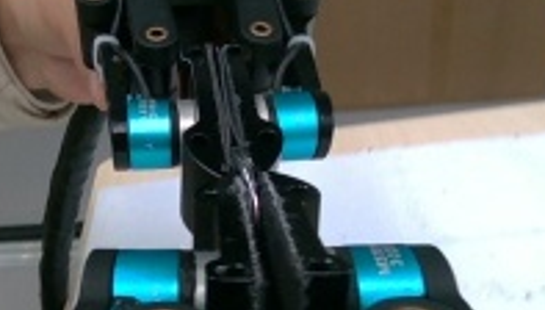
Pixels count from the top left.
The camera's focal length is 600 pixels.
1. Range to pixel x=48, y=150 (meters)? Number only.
2.043
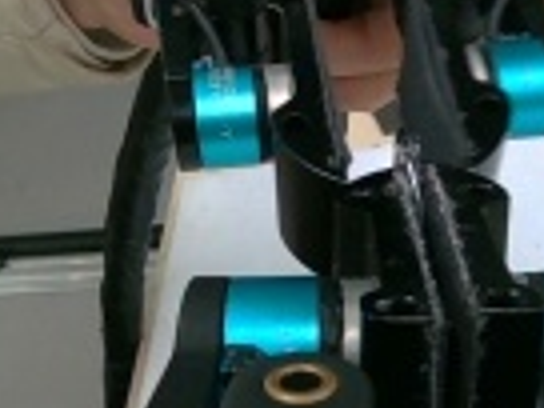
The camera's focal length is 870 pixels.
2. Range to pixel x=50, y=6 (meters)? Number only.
0.287
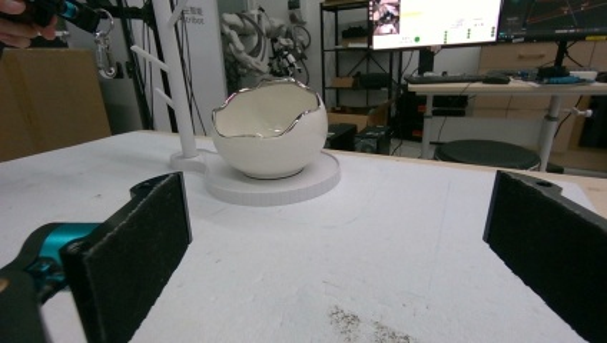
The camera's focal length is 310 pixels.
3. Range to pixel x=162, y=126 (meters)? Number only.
1.781
